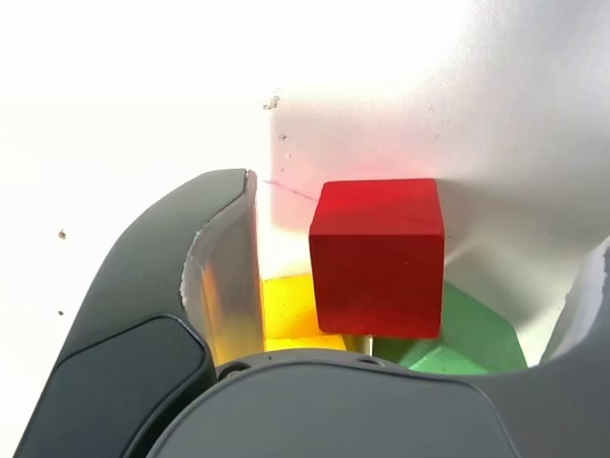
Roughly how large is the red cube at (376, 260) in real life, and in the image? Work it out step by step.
Physical size ~ 5.5 cm
Edge pixels: (376, 180), (376, 336)
Size in pixels = 336 - 180 = 156 px
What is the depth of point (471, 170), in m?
0.15
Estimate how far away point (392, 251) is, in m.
0.13
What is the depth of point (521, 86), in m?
0.14
